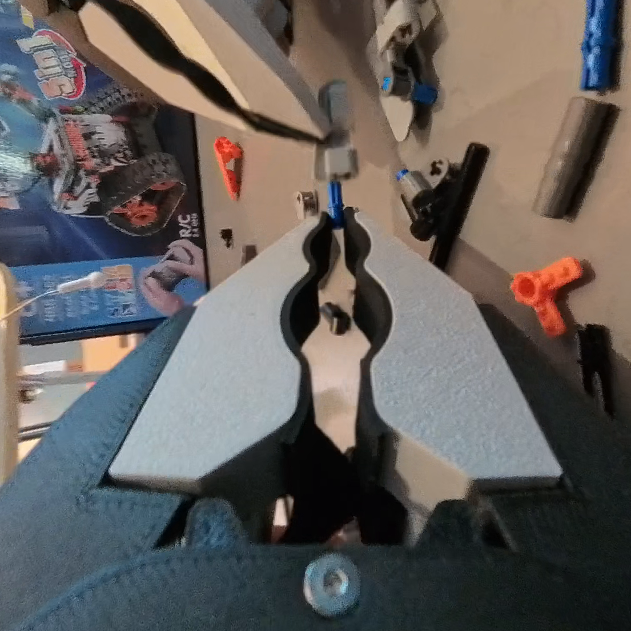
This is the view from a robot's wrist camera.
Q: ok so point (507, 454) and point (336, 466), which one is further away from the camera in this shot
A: Point (336, 466)
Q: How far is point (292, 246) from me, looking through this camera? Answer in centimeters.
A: 11.3 centimeters
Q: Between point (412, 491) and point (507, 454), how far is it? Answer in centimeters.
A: 1.5 centimeters
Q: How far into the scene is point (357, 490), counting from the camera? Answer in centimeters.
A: 11.8 centimeters
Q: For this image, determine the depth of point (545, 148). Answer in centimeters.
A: 9.7 centimeters
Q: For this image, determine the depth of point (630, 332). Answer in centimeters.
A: 8.7 centimeters
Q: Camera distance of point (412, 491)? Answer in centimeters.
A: 7.2 centimeters
